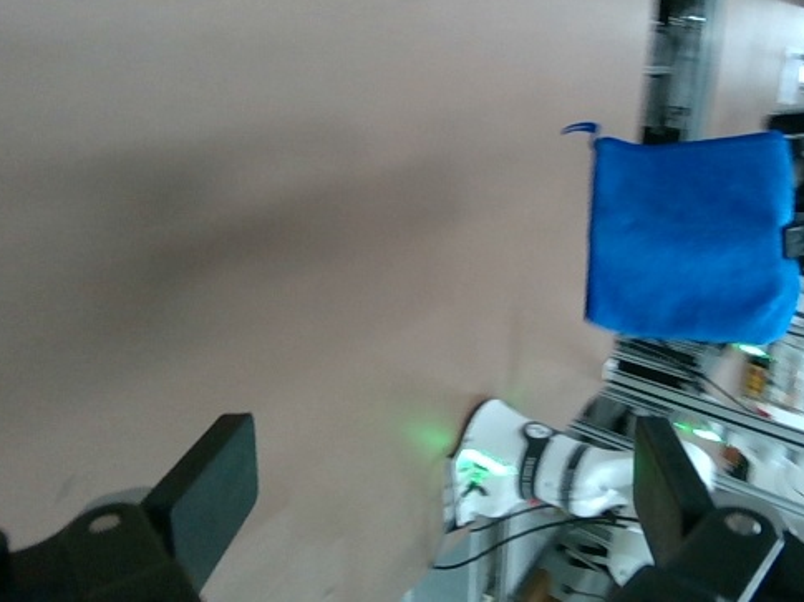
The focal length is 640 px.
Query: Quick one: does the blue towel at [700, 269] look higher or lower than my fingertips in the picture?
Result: higher
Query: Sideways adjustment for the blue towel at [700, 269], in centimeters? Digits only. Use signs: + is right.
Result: 14.1
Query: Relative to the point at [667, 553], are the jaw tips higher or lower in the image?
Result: higher
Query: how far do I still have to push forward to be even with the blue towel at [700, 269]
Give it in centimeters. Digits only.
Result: 22.9
